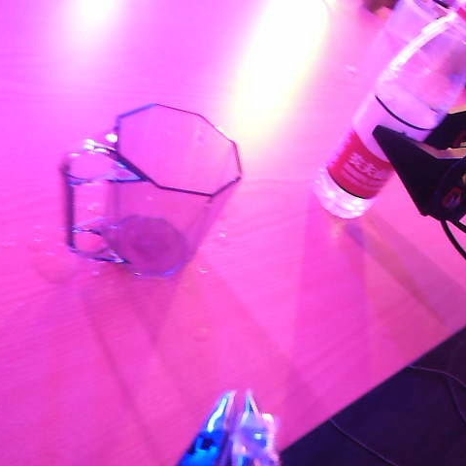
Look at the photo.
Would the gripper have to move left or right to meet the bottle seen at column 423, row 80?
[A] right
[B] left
A
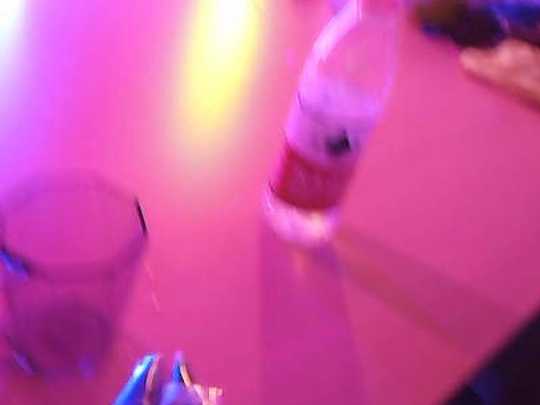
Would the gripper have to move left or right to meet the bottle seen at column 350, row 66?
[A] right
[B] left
A
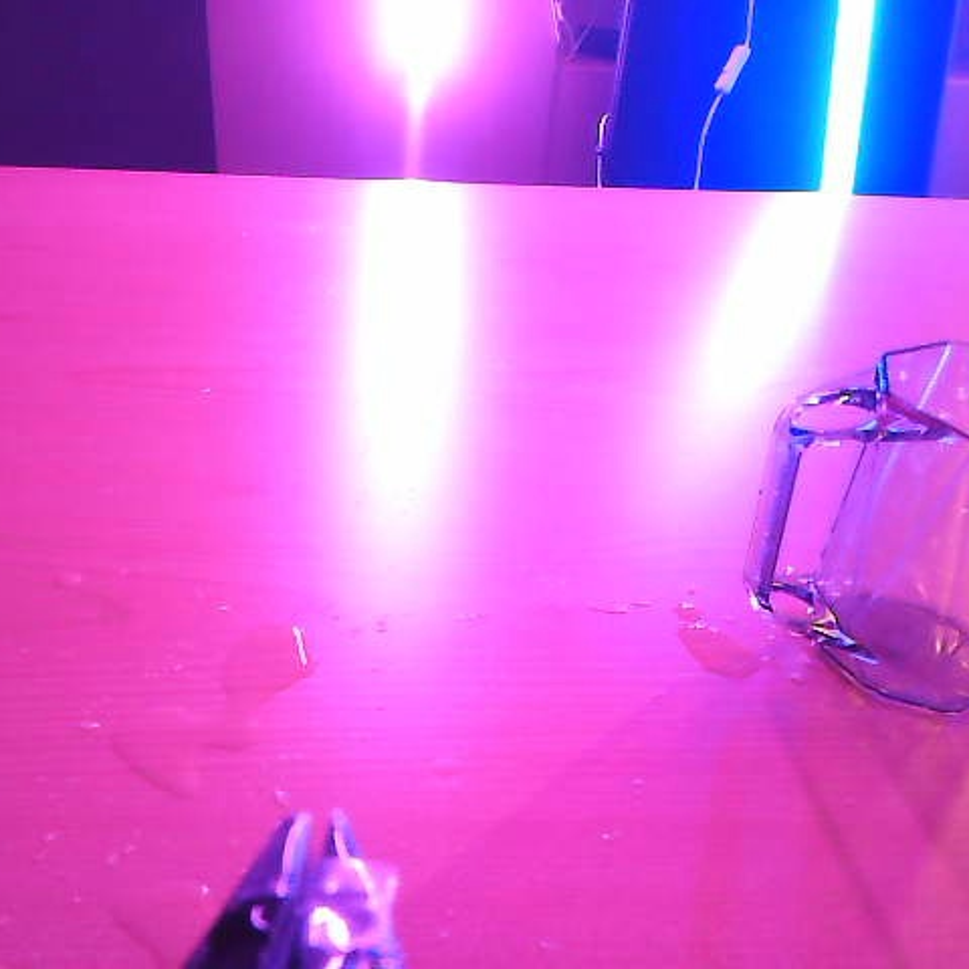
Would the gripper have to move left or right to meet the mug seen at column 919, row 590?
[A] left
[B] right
B
